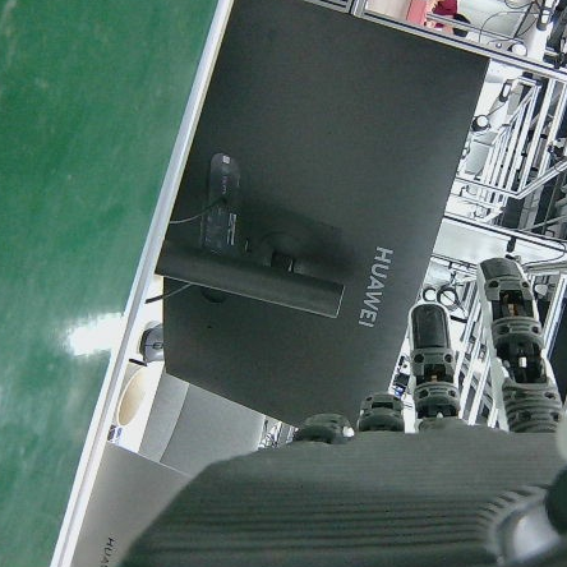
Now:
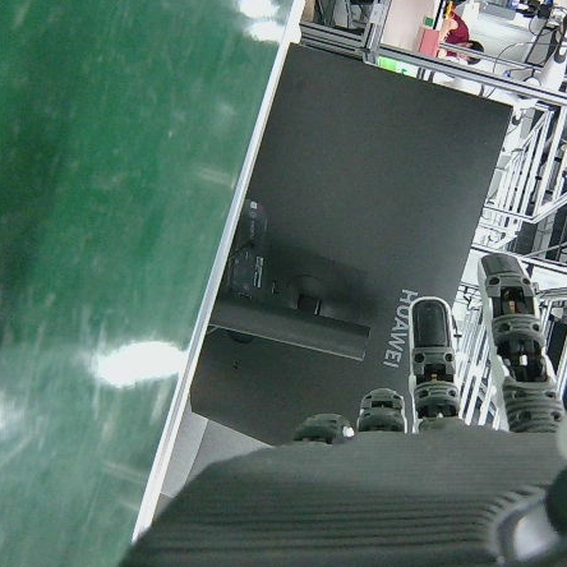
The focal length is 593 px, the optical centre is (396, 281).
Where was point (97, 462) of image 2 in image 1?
[30, 374]
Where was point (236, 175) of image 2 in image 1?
[186, 93]
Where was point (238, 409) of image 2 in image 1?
[212, 370]
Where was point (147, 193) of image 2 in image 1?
[73, 81]
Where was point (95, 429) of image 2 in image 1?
[24, 335]
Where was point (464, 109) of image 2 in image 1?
[439, 60]
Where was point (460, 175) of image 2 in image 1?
[435, 129]
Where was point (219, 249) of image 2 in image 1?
[168, 172]
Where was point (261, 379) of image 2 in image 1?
[235, 340]
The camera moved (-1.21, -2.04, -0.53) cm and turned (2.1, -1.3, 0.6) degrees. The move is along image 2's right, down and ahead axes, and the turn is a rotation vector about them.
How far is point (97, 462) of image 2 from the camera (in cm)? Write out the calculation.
Match in image 1: (30, 374)
Lens distortion: small
With the camera's turn undone = (30, 374) rotated by (-2.1, 1.3, -0.6) degrees = (47, 399)
Disparity in y = 399 - 462 = -63 px
Pixels from centre = 399 - 281 = 118 px
Depth = (focal length * move down - pixels from centre * move ahead) / disparity = (593 * (-2.04) - 118 * (-0.53)) / (-63) = (-1209.72 - (-62.54)) / (-63) = -1147.18 / (-63) = 18.2 cm
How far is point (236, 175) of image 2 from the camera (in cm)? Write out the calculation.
Match in image 1: (186, 93)
Lens distortion: small
With the camera's turn undone = (186, 93) rotated by (-2.1, 1.3, -0.6) degrees = (201, 120)
Disparity in y = 120 - 175 = -55 px
Pixels from centre = 120 - 281 = -161 px
Depth = (focal length * move down - pixels from centre * move ahead) / disparity = (593 * (-2.04) - (-161) * (-0.53)) / (-55) = (-1209.72 - 85.33) / (-55) = -1295.05 / (-55) = 23.5 cm
